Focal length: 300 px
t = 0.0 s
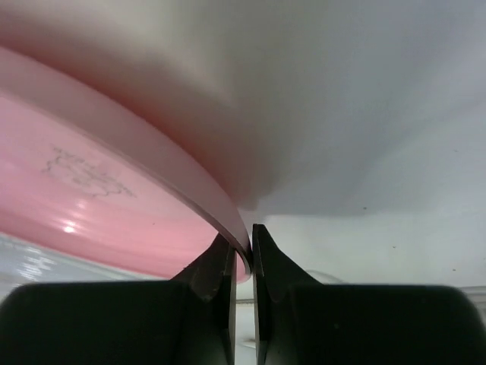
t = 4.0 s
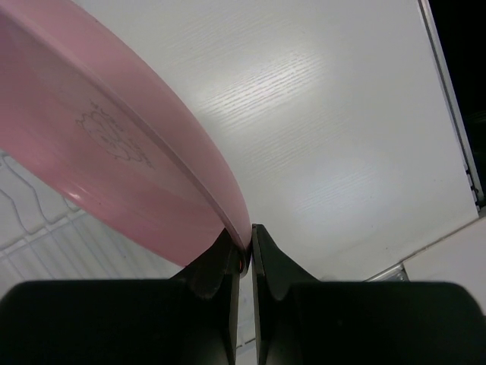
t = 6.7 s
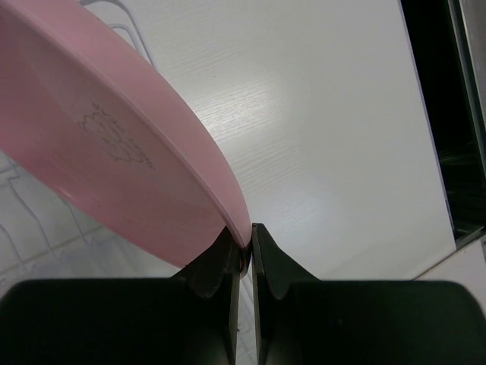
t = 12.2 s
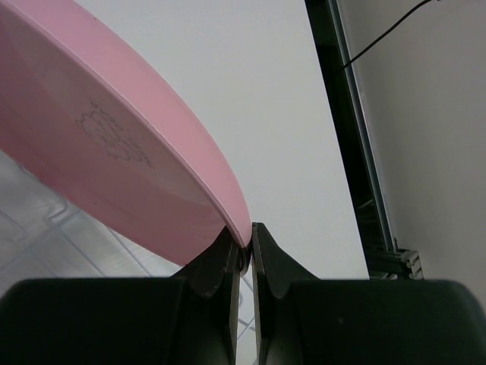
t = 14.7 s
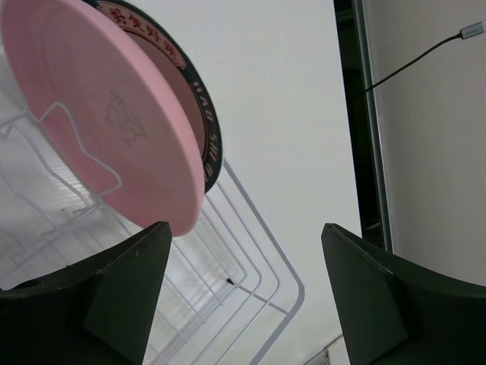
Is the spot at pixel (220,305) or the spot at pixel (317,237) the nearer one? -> spot at pixel (220,305)
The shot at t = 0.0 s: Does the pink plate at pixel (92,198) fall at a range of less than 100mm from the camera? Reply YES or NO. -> NO.
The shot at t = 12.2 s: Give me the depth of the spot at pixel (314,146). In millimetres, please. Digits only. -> 525
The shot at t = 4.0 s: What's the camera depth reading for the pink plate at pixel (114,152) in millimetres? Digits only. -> 174
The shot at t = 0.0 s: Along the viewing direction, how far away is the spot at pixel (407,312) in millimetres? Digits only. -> 32
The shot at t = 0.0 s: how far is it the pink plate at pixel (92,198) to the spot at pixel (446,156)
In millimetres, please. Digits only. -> 169
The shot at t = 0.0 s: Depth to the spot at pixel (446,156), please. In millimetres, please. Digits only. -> 93
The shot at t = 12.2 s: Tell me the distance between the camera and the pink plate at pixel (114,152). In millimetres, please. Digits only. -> 178
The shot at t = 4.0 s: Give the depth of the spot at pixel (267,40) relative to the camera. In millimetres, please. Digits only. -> 378
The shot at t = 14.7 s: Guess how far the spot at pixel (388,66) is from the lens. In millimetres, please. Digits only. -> 702
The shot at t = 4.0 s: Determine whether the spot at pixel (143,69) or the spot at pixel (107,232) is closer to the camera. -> spot at pixel (143,69)
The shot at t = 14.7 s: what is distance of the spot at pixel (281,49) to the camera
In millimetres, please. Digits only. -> 479
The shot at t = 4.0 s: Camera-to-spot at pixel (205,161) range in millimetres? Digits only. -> 103
